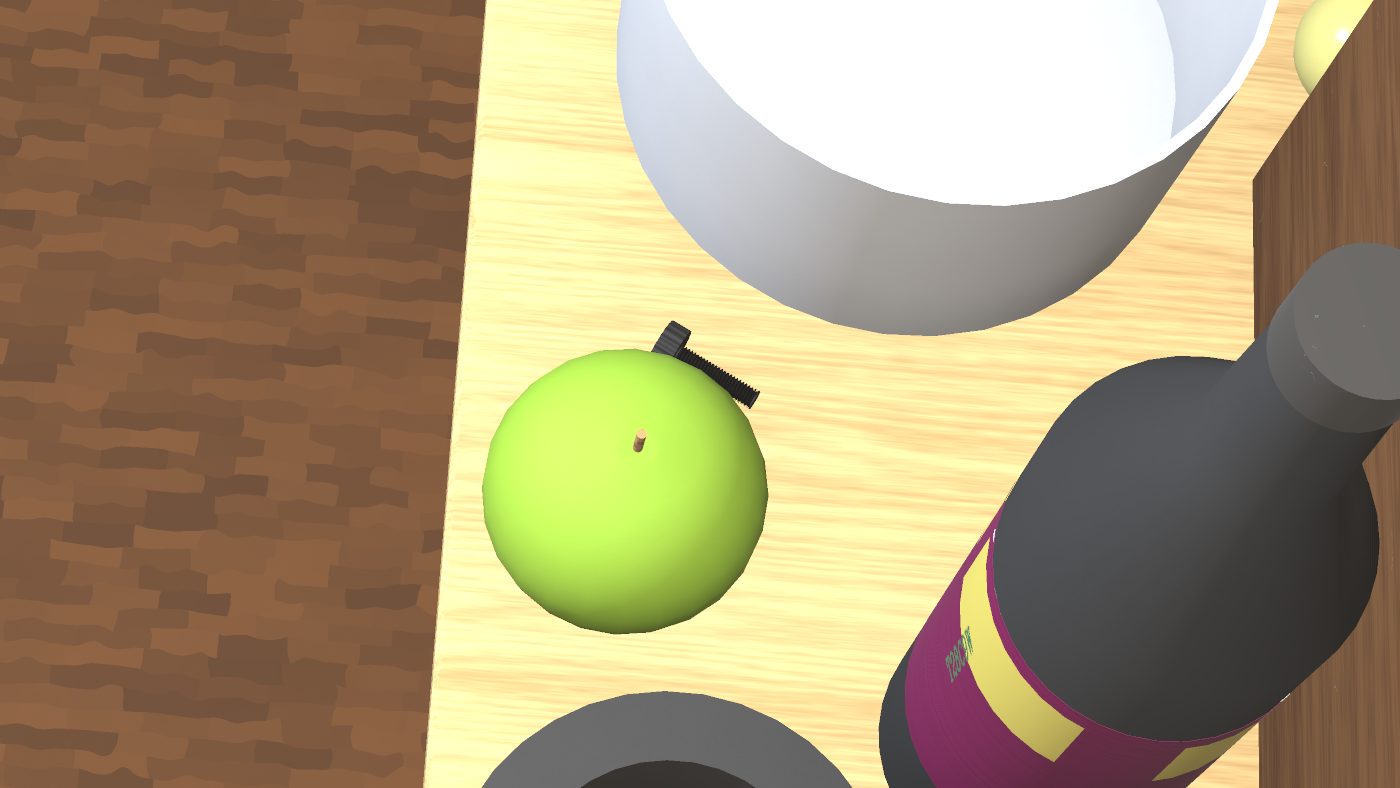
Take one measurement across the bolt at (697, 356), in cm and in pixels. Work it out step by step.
True size ≈ 3.1 cm
Edge pixels: (661, 335), (759, 393)
Size in the image = sqrt((759 - 661)^2 + (393 - 335)^2) = 114 px
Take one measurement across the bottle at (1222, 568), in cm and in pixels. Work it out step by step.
True size ≈ 7.5 cm
Edge pixels: (1037, 449), (1341, 645)
Size in the image = sqrt((1341 - 1037)^2 + (645 - 449)^2) = 362 px
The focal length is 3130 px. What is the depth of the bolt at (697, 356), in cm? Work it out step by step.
Distance from the camera = focal length * true size / size in the image = 3130 * 3.1 / 114 = 85.1 cm
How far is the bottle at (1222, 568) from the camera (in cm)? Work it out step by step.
Distance from the camera = focal length * true size / size in the image = 3130 * 7.5 / 362 = 64.8 cm
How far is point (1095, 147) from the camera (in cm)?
89.4
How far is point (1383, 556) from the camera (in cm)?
74.8
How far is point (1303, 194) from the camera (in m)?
0.846
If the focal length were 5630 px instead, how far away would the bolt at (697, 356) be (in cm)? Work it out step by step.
Distance from the camera = focal length * true size / size in the image = 5630 * 3.1 / 114 = 153.1 cm
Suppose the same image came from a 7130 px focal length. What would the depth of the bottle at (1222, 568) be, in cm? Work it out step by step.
Distance from the camera = focal length * true size / size in the image = 7130 * 7.5 / 362 = 147.7 cm
